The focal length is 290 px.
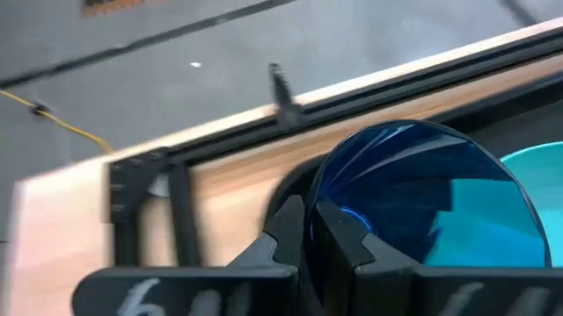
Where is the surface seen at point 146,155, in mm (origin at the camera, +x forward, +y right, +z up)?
(277, -133, 4)

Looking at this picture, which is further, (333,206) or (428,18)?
(428,18)

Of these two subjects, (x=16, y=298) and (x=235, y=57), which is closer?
(x=16, y=298)

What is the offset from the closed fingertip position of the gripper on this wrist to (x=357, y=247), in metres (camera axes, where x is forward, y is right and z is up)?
(-0.044, 0.007, -0.001)

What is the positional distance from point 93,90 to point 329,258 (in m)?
1.825

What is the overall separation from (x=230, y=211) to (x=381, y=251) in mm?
211

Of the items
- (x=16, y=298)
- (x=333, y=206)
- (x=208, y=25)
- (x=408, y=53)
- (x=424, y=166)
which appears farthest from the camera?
(x=208, y=25)

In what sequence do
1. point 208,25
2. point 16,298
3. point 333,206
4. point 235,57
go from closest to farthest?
point 333,206 → point 16,298 → point 235,57 → point 208,25

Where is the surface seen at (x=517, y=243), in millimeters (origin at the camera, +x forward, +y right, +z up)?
(110, 91, -33)

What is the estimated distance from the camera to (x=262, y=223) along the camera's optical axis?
0.829 feet

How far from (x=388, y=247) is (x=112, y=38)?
2.035m

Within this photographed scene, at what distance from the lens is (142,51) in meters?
1.600

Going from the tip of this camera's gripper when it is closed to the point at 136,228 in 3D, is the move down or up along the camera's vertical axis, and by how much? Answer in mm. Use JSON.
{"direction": "down", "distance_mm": 41}

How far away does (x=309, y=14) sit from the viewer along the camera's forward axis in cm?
155.5

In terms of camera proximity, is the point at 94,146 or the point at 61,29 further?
the point at 61,29

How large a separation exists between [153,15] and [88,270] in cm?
184.8

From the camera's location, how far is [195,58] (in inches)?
60.18

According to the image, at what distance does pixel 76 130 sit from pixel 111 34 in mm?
645

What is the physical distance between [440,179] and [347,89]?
0.583 feet

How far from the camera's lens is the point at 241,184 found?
27.1 cm

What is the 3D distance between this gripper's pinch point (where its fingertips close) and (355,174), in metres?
0.027

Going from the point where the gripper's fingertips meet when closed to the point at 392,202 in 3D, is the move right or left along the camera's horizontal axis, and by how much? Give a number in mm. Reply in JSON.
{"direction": "right", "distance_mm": 38}

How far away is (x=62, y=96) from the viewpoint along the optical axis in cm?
153.5

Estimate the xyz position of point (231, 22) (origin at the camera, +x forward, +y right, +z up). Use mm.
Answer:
(1604, -291, 781)

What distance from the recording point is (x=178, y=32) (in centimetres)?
161.7

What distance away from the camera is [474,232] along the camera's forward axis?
0.118 m

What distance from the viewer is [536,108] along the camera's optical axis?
26.5 centimetres
